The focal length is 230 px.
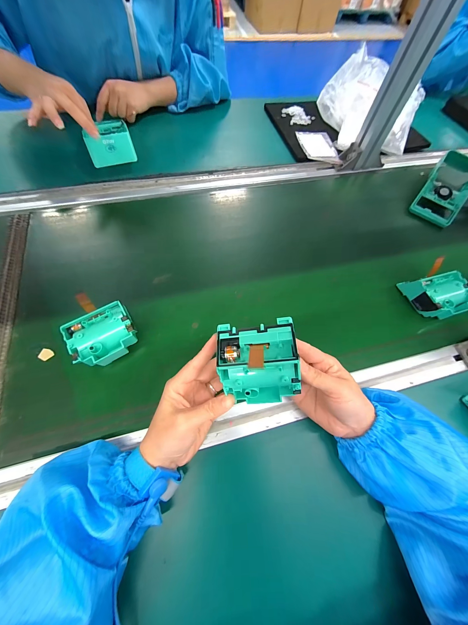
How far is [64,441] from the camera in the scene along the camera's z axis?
26.1cm

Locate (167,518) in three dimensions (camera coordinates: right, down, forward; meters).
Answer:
(-0.113, 0.351, 0.388)

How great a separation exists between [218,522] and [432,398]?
405 mm

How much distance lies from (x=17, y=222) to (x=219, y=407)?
47.3cm

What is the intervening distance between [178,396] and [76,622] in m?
0.158

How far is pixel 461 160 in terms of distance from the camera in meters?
0.501

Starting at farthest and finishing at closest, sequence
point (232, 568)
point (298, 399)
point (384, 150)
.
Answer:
point (384, 150) → point (232, 568) → point (298, 399)

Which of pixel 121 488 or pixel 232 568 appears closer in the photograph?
pixel 121 488

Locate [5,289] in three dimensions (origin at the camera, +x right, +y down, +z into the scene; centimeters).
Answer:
(-33.5, -3.3, 34.5)

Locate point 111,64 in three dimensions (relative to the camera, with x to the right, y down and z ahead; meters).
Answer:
(-0.255, -0.513, 0.497)

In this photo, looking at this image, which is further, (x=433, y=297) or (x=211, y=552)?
(x=211, y=552)

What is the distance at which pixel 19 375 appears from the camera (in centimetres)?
29.4

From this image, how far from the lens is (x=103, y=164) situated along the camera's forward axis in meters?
0.437

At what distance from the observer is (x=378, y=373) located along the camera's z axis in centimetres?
31.8

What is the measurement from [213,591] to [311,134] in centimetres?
90.7

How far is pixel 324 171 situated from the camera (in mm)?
521

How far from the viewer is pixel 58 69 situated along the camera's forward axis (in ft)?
1.621

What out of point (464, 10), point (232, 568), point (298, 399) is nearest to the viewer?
point (298, 399)

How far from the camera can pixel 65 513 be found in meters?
0.188

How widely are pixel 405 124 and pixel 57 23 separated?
72.5 cm

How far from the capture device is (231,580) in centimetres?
36.1

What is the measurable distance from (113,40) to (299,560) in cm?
100.5

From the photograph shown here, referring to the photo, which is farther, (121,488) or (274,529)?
(274,529)
